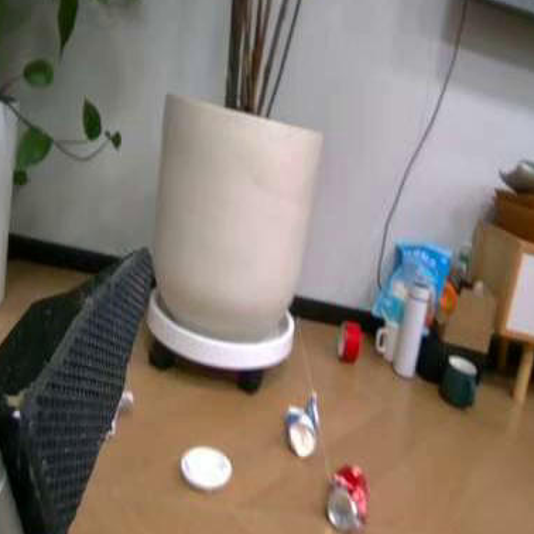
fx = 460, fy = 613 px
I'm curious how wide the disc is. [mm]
96
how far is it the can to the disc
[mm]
257
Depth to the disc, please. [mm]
843
